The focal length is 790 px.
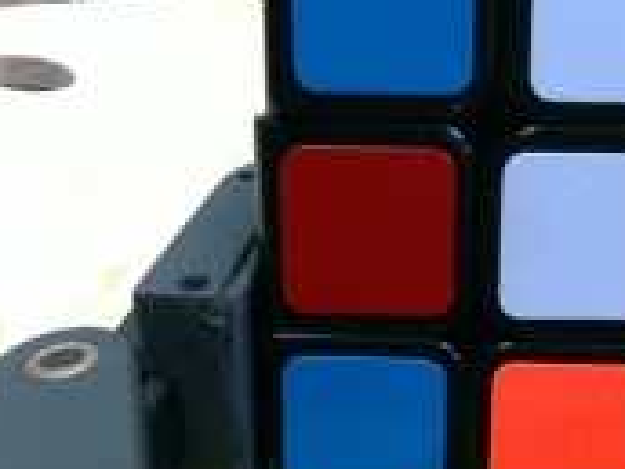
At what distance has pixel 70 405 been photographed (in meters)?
0.070

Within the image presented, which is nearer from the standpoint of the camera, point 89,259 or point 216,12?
point 89,259

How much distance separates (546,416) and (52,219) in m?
0.285

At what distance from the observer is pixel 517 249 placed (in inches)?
2.98

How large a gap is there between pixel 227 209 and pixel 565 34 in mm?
45

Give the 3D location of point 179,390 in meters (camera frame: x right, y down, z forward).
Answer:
(-0.012, 0.015, 0.079)

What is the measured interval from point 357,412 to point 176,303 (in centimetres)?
2.2

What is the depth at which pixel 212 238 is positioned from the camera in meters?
0.089

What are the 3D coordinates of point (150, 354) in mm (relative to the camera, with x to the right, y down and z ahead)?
(-15, 11, 80)

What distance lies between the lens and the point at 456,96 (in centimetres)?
7.3

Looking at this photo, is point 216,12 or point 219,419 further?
point 216,12

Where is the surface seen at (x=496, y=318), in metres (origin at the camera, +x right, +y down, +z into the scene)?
(0.019, 0.008, 0.078)

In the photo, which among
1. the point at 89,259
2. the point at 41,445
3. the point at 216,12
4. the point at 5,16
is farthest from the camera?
the point at 216,12

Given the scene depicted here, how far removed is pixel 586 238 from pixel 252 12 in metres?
0.570

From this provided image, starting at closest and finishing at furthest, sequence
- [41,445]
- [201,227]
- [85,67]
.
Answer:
[41,445] < [201,227] < [85,67]

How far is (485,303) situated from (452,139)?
0.67 inches

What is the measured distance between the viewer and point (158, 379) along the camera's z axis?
0.079 m

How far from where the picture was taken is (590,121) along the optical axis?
0.234ft

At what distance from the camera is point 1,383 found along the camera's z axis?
0.244ft

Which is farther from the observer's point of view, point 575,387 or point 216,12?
point 216,12

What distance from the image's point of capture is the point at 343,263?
0.262 ft

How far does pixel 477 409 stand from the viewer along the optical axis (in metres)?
0.081

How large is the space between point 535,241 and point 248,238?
0.031 metres
